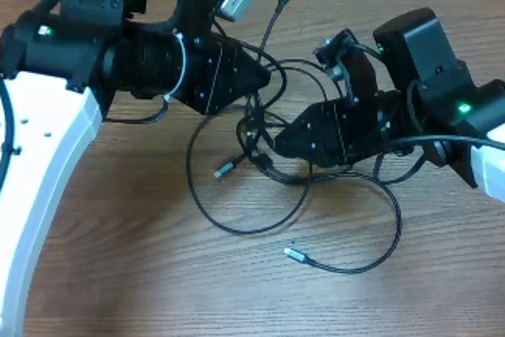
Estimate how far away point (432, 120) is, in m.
0.60
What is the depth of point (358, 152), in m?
0.71
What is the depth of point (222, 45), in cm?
61.5
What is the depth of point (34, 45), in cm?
49.8
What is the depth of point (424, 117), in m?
0.63
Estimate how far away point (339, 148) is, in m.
0.69
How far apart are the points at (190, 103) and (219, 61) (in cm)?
5.5
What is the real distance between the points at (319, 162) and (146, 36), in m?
0.22
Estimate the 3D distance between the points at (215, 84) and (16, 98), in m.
0.19
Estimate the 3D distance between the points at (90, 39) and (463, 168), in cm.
31.6
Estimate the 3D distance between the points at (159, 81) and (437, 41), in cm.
24.5
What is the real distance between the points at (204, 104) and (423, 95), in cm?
19.4
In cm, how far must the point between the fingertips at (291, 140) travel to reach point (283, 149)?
2.8
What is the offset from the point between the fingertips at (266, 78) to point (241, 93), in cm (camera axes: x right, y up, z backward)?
-2.4, -1.7, 2.8
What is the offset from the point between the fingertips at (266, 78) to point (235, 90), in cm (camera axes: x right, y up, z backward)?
-2.9, -1.4, 3.6
